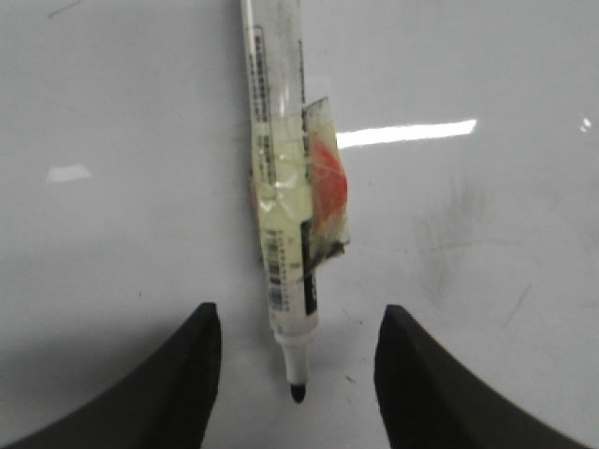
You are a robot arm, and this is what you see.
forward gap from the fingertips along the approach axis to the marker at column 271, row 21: 2.4 cm.
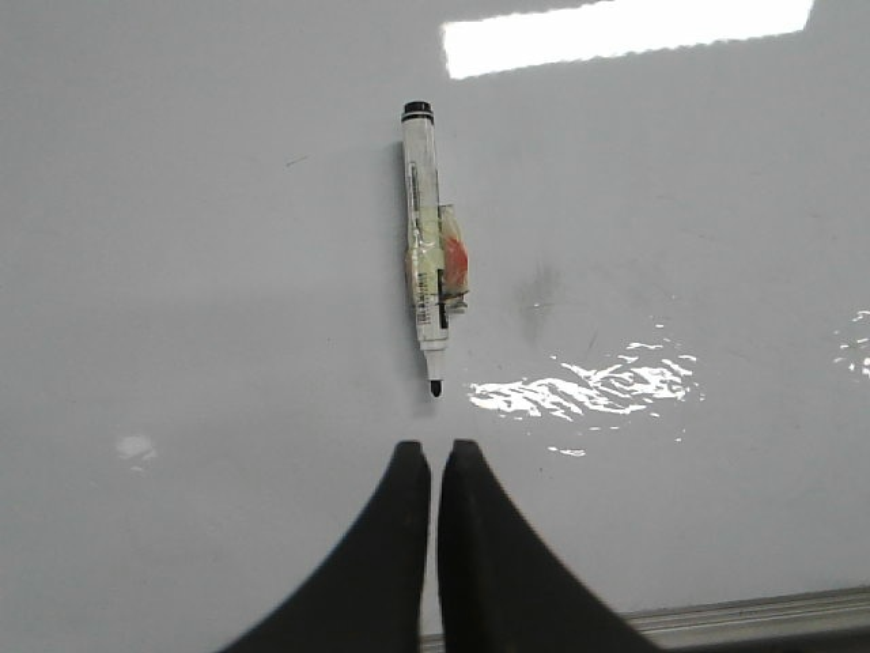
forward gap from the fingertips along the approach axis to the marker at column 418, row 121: 21.9 cm.
